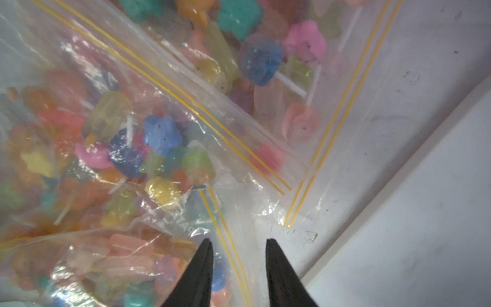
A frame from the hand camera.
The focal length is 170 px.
Tell me the along-axis distance from the gripper's tips to the candies. (in m) Answer in a sentence.
The forward offset of the candies from the gripper's fingertips along the tool axis is 0.031 metres.
If you want to line up with the candies, is it a left or a right move? Answer in a sentence.
For alignment with the candies, the direction of travel is left.
